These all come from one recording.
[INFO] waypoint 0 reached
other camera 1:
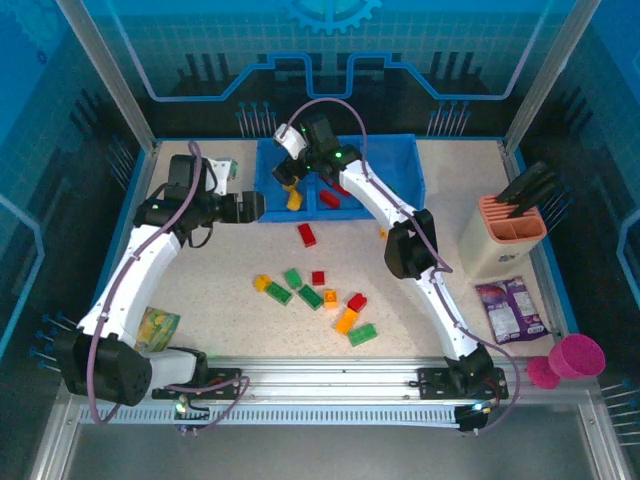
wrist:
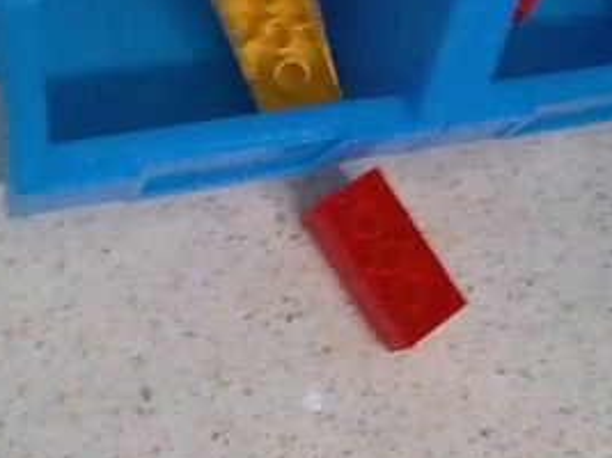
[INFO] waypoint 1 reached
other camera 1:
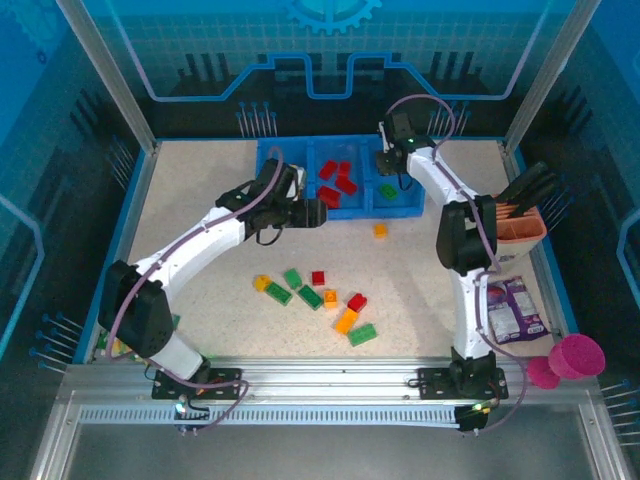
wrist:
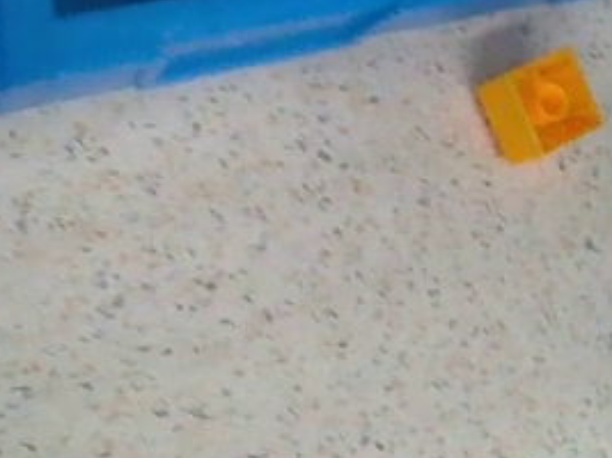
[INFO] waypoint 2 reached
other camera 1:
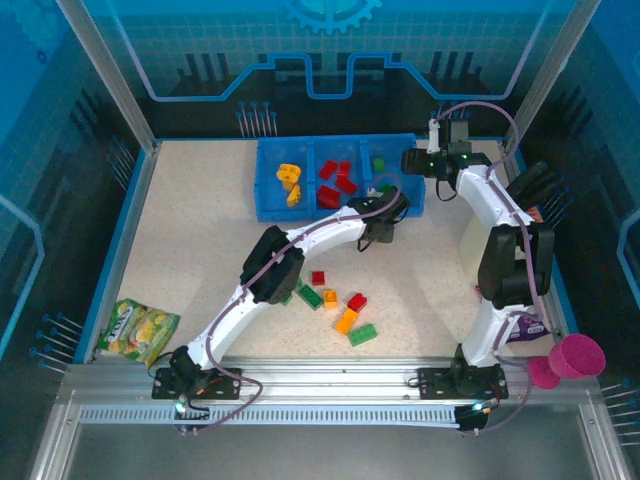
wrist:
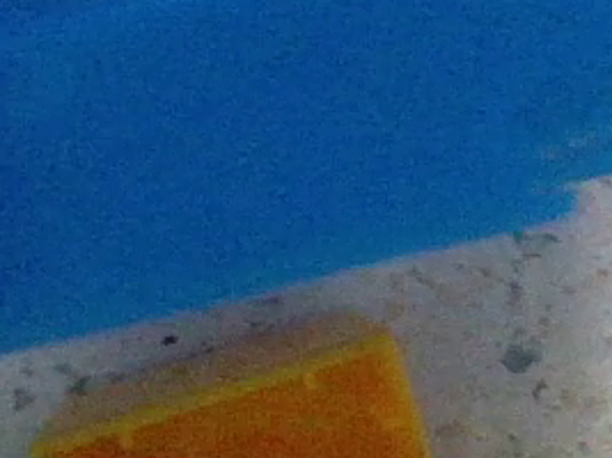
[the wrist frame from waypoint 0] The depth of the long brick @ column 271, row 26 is 12.6 in.
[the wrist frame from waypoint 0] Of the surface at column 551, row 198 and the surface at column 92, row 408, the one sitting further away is the surface at column 551, row 198.
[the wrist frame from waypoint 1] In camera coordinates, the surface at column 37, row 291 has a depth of 10.1 in.
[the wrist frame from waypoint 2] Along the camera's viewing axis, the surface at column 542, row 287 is 3.9 in out.
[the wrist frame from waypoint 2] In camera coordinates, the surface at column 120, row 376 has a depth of 3.7 in.
